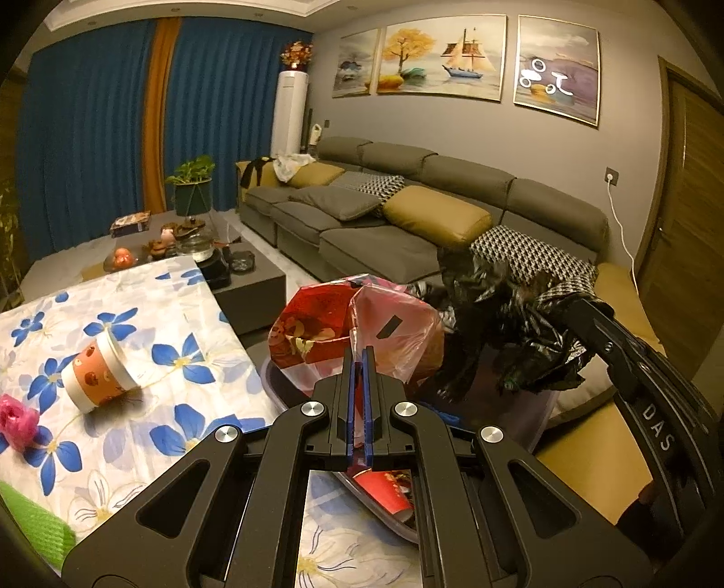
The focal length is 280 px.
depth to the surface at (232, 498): 5 centimeters
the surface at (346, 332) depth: 12 centimeters
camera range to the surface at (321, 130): 271 centimeters
